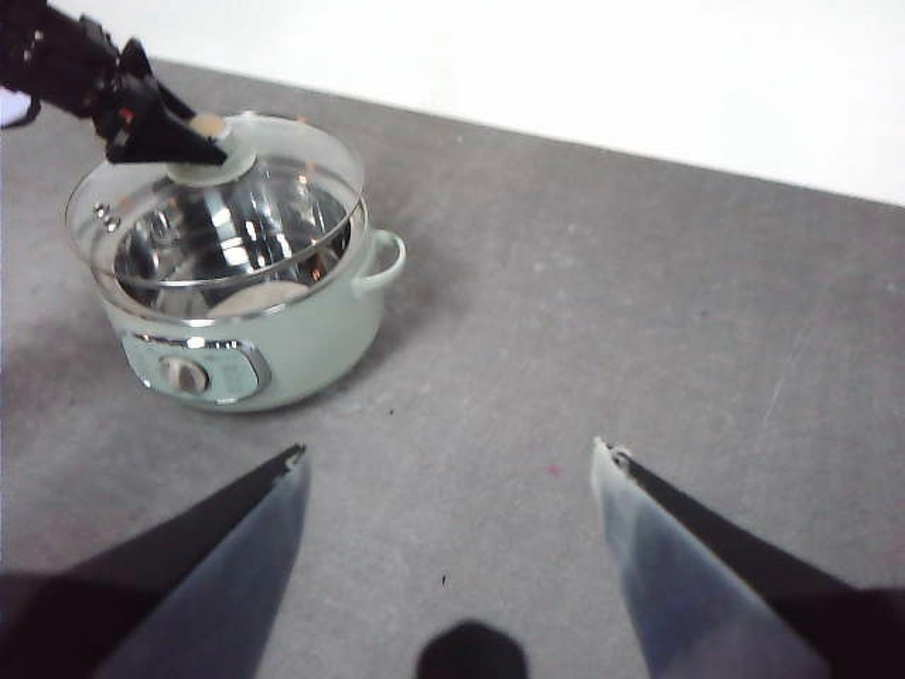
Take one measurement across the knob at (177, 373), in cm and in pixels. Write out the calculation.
True size ≈ 3.7 cm
Endpoints: (160, 369), (208, 381)
Apparent size = √((208 - 160)² + (381 - 369)²) = 49 px
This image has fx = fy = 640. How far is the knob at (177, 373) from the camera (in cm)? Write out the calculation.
Depth = focal length × true size / apparent size = 640 × 3.7 / 49 = 48.3 cm
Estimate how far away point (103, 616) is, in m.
0.063
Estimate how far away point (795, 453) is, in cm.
55.5
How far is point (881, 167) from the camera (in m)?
0.772
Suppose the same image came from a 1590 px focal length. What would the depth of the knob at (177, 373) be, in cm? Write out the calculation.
Depth = focal length × true size / apparent size = 1590 × 3.7 / 49 = 120.1 cm
